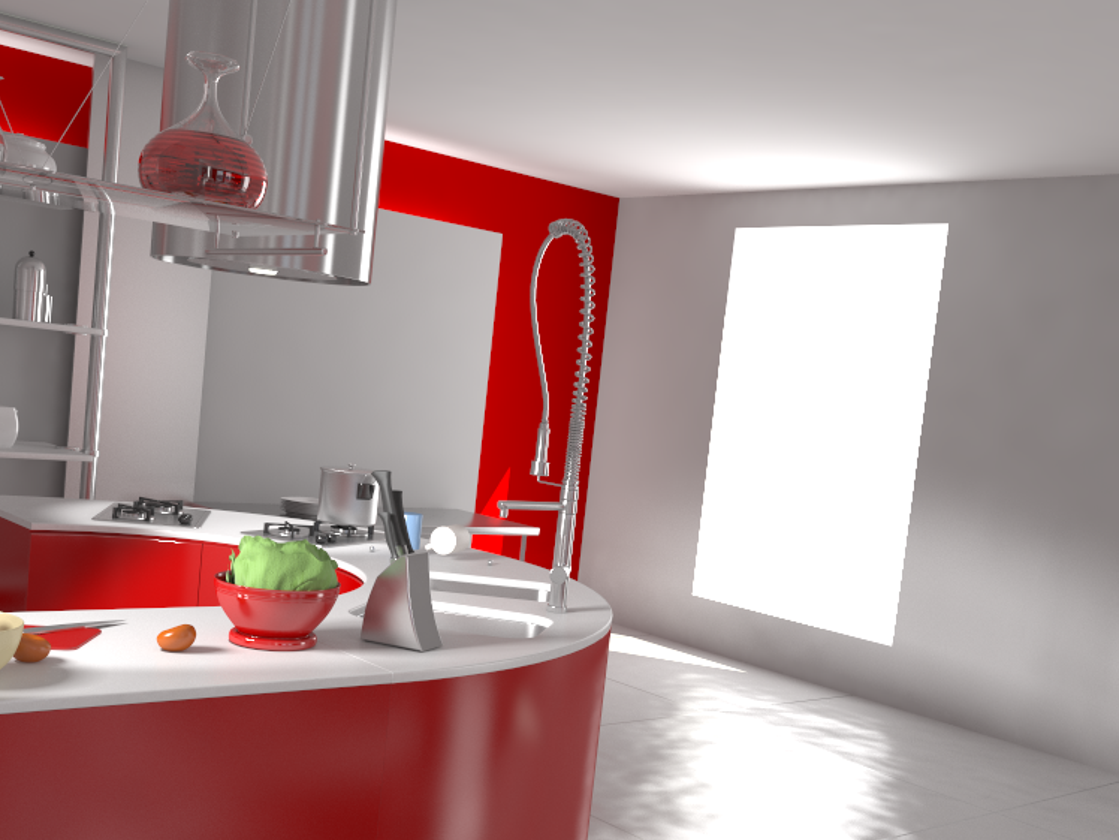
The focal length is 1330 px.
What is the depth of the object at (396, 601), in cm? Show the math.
Opposite edges: (412, 552), (412, 650)
Real size ≈ 18.9 cm
Size in pixels = 650 − 552 = 98 px
Depth = focal length × real size / size in pixels = 1330 × 18.9 / 98 = 256.5 cm
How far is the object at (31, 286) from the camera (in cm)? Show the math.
Opposite edges: (31, 250), (30, 321)
Real size ≈ 27.7 cm
Size in pixels = √((31 − 30)² + (321 − 250)²) = 71 px
Depth = focal length × real size / size in pixels = 1330 × 27.7 / 71 = 518.9 cm
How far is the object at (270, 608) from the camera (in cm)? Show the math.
Opposite edges: (216, 584), (339, 595)
Real size ≈ 22.8 cm
Size in pixels = √((339 − 216)² + (595 − 584)²) = 123 px
Depth = focal length × real size / size in pixels = 1330 × 22.8 / 123 = 246.5 cm
